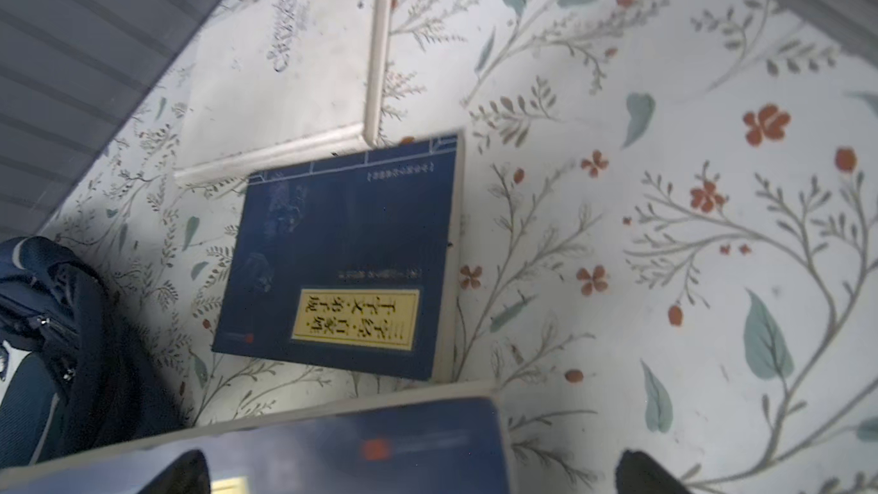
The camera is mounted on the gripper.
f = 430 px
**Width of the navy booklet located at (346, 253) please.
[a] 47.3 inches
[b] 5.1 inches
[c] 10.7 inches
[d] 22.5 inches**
[b]

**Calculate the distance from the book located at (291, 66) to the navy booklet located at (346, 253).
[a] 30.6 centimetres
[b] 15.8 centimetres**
[b]

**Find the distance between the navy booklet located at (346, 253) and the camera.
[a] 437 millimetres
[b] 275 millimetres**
[b]

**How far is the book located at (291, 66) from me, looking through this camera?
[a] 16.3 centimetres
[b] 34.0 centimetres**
[b]

